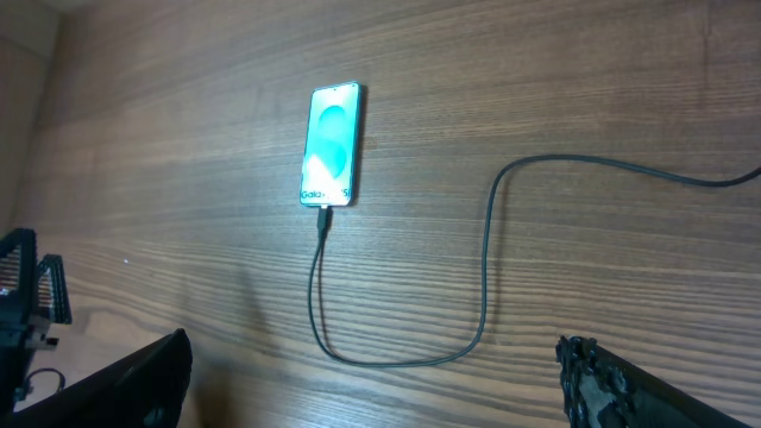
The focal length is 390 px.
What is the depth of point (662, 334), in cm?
28.7
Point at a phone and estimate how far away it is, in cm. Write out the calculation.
Pixel: (337, 106)
Edge pixels: (325, 204), (336, 85)
Span in the image = √((336 − 325)² + (204 − 85)²) = 120 px
Actual span ≈ 14.5 cm
Distance from the camera = focal length × actual span / span in the image = 390 × 14.5 / 120 = 47.1 cm
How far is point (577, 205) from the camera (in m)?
0.33
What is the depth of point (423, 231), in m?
0.38
